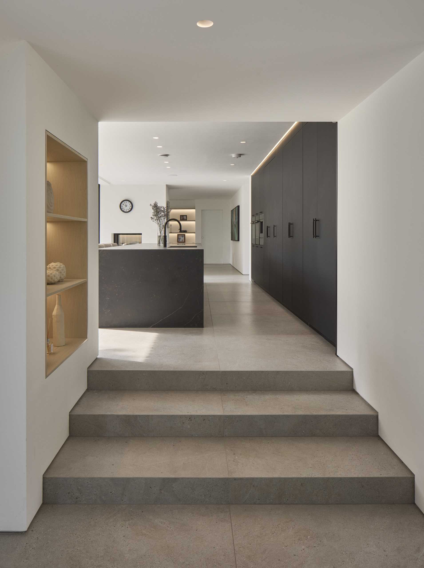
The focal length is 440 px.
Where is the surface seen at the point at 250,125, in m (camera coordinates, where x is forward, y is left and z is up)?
(5.32, -0.47, 1.92)

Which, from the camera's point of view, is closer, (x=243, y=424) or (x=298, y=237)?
(x=243, y=424)

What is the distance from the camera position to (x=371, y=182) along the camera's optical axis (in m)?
2.98

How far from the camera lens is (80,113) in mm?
3057

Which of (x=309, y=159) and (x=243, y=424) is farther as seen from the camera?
(x=309, y=159)

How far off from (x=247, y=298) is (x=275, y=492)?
195 inches

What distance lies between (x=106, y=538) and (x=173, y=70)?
2476 millimetres

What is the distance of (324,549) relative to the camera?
79.7 inches

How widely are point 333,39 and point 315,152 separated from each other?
2.50m

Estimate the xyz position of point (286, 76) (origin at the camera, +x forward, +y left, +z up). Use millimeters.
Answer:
(2592, -436, 1221)

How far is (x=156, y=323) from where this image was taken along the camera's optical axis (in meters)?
5.00

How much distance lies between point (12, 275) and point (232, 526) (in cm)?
165

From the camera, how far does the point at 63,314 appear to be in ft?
10.4

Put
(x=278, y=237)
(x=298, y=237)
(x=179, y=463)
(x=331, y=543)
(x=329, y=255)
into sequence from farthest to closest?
(x=278, y=237) > (x=298, y=237) > (x=329, y=255) > (x=179, y=463) > (x=331, y=543)

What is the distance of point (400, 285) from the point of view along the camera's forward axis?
2543 mm

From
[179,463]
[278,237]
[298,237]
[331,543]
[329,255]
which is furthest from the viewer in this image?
[278,237]

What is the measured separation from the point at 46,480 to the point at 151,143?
5.01 meters

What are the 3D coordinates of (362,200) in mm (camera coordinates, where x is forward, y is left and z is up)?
(3154, -1082, 603)

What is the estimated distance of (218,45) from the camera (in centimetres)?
218

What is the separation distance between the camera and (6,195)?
2.11m

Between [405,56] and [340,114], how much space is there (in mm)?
1140

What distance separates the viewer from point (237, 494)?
94.6 inches
